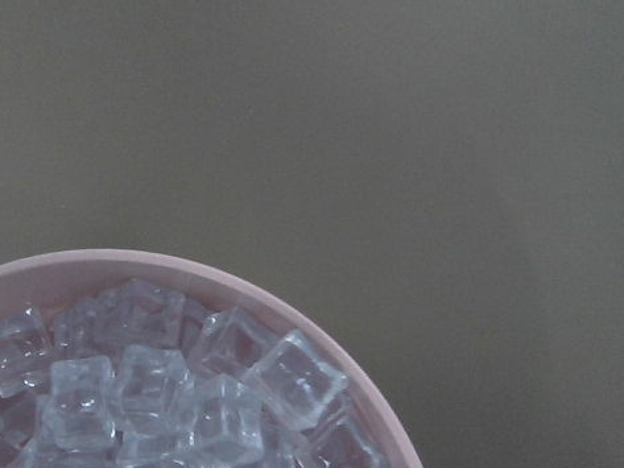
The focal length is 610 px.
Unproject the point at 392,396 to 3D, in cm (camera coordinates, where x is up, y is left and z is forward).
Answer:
(-7.2, -3.5, 27.0)

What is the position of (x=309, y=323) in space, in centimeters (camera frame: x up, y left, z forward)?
(-2.6, 0.1, 17.8)

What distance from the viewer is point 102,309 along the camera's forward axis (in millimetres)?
206

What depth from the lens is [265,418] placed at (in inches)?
7.62

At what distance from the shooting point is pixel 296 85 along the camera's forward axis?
289 millimetres

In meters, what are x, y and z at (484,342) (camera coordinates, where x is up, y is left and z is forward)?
(-0.048, -0.076, 0.273)

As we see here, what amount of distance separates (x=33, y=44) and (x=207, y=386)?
0.641ft

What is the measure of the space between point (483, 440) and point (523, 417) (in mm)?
20

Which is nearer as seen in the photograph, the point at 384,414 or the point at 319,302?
the point at 384,414

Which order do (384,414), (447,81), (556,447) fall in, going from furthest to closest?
(447,81)
(556,447)
(384,414)

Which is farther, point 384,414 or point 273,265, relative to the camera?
point 273,265

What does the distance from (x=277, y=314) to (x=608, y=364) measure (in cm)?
16.9

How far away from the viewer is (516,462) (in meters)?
0.27

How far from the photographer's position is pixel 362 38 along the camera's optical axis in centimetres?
29.3

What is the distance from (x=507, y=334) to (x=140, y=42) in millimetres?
215

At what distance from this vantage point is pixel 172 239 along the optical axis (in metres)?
0.28

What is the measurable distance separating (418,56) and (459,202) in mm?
71

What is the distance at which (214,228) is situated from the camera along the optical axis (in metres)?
0.28

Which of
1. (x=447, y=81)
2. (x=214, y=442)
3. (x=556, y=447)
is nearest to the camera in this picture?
(x=214, y=442)

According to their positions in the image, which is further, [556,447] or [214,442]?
[556,447]

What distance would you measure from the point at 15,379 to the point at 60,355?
1.8 cm

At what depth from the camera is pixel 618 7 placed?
0.30 metres

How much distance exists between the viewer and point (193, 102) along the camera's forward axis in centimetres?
28.7
